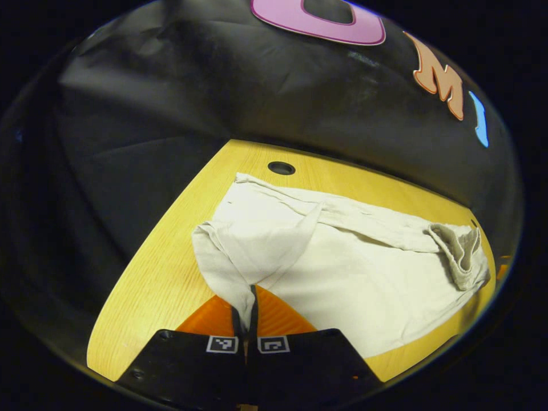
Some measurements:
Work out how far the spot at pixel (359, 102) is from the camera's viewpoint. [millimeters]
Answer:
317 mm
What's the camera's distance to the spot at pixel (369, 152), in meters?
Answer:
0.426 m
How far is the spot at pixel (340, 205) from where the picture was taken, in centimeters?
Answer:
27.5 cm
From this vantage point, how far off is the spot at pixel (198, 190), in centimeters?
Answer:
24.7 cm
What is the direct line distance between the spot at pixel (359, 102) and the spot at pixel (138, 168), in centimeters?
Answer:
55.4 cm
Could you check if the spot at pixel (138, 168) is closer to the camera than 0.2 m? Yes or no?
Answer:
No
